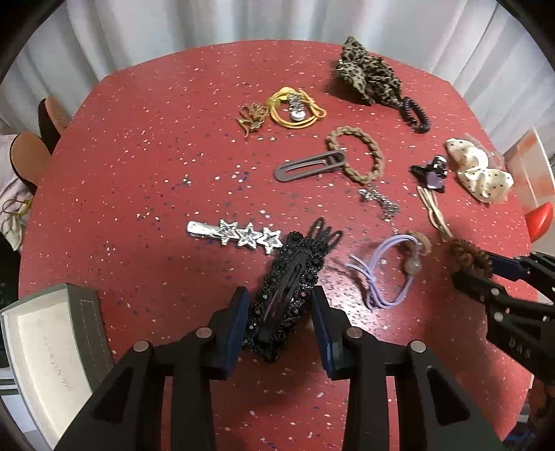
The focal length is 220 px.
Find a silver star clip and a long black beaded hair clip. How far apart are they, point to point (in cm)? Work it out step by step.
Silver star clip: at (270, 241), depth ≈ 13.9 cm
Long black beaded hair clip: at (278, 307), depth ≈ 11.4 cm
Offset across the image ≈ 3.6 cm
Depth offset = 13.9 − 11.4 = 2.5 cm
Straight-line distance = √(offset across the image² + depth offset²) = √(3.6² + 2.5²) = 4.4 cm
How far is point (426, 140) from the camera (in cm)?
19.0
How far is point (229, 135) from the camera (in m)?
0.171
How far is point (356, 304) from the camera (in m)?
0.133
